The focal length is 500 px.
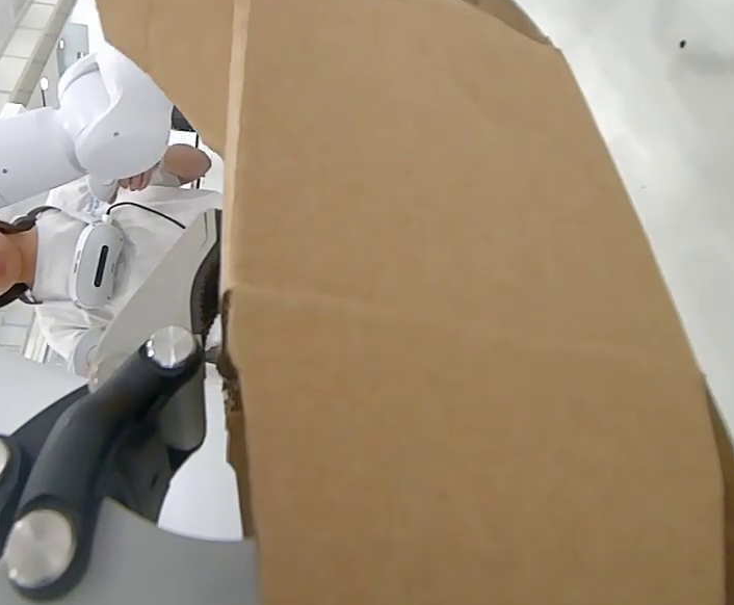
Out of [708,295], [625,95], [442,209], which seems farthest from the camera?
[625,95]

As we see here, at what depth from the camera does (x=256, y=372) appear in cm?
5.7

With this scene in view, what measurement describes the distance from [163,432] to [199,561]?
2.7 centimetres

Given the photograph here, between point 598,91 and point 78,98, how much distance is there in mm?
405

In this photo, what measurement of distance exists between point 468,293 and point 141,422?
52 mm

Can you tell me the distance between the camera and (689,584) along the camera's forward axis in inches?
2.96

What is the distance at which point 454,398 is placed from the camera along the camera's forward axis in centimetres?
6.7

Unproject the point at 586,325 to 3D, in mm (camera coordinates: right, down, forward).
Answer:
(32, 3, 82)

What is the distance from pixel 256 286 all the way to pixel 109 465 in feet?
0.108

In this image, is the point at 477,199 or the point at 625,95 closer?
the point at 477,199

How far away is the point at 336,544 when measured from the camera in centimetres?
5.6

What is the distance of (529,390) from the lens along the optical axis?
0.239ft

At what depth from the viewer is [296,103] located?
7.6 centimetres

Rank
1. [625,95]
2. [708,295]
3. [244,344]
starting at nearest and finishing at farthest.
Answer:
[244,344], [708,295], [625,95]

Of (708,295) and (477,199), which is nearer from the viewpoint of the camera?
(477,199)

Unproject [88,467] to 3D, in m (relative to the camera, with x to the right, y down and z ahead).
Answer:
(-0.036, 0.022, 0.062)

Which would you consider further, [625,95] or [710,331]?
[625,95]

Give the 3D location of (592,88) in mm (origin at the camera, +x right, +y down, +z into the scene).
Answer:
(107, -101, 243)

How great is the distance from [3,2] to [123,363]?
711.6cm

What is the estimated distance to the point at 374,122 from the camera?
81 mm

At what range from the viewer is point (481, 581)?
6.2 cm

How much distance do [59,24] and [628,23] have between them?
268.85 inches

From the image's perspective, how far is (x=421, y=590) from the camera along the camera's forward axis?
58mm
